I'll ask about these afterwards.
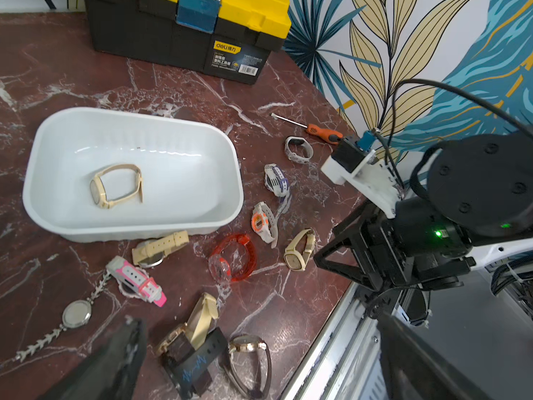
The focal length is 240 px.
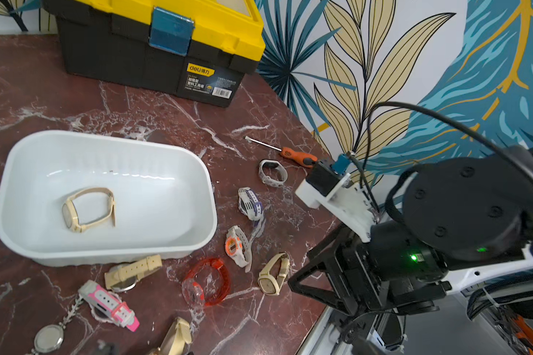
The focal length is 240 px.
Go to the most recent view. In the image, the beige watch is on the left.
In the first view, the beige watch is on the left.
